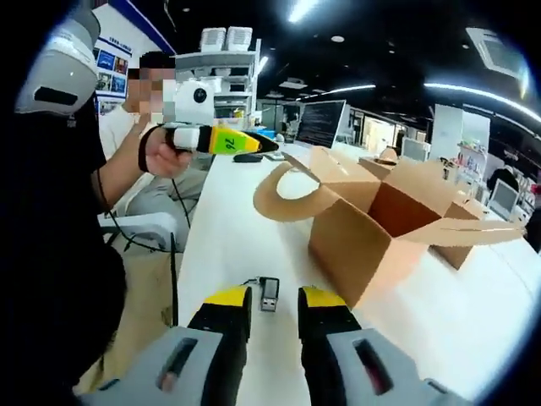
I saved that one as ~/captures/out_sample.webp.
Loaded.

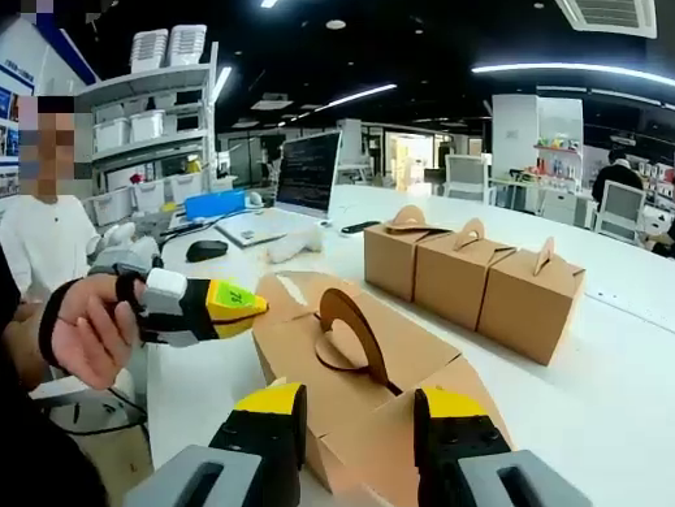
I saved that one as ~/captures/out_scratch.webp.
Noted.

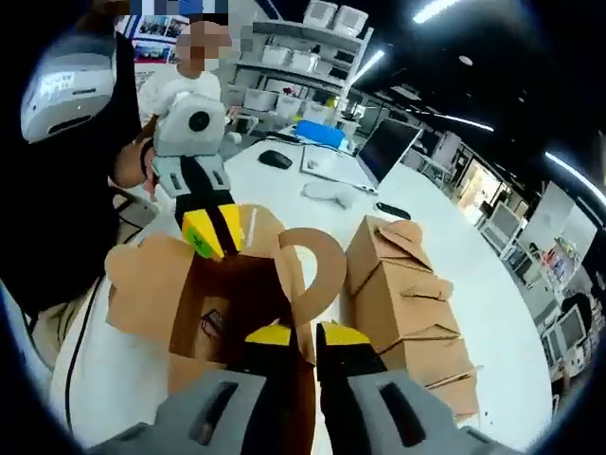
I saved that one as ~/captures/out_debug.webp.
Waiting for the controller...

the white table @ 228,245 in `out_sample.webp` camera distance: 202 mm
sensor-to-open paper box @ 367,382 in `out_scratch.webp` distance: 125 mm
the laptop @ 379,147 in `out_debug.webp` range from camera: 670 mm
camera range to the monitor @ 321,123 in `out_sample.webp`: 723 mm
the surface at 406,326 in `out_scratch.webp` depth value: 160 mm
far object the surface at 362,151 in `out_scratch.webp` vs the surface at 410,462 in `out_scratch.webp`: The surface at 362,151 in `out_scratch.webp`
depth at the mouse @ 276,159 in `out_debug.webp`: 543 mm
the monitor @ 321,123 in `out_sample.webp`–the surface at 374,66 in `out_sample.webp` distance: 3620 mm
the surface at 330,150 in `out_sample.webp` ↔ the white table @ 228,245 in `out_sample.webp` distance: 185 mm
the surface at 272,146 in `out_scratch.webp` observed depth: 5518 mm
